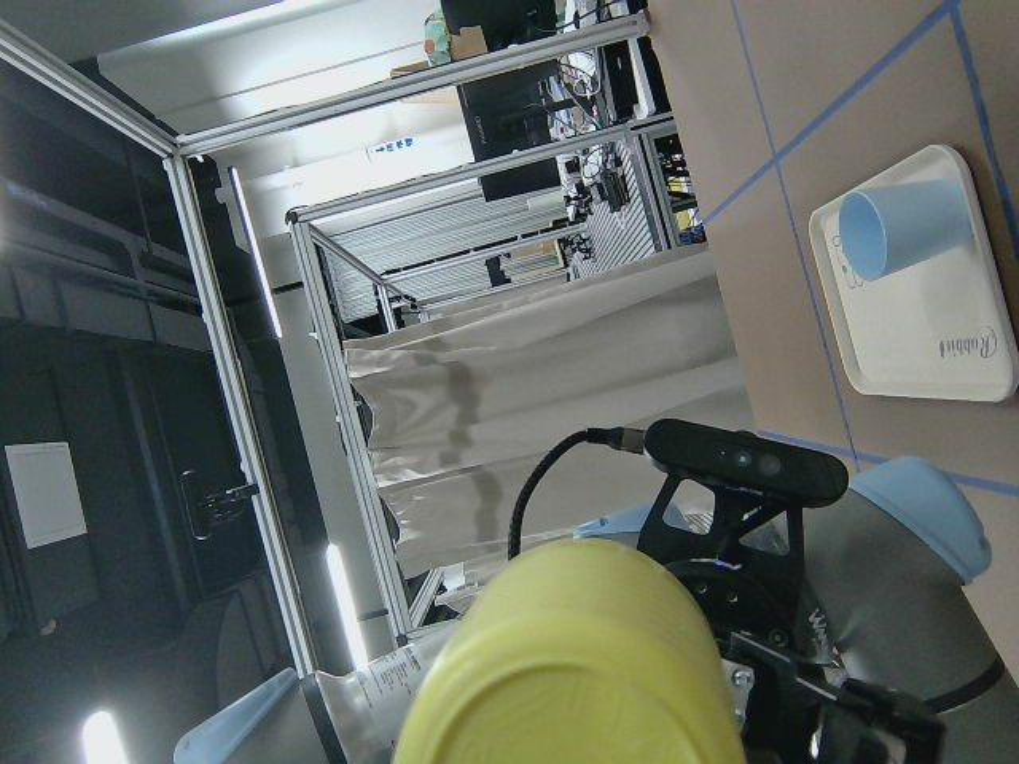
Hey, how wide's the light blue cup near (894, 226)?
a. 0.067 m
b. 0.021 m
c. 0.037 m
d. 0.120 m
a
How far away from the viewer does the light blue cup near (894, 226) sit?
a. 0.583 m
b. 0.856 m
a
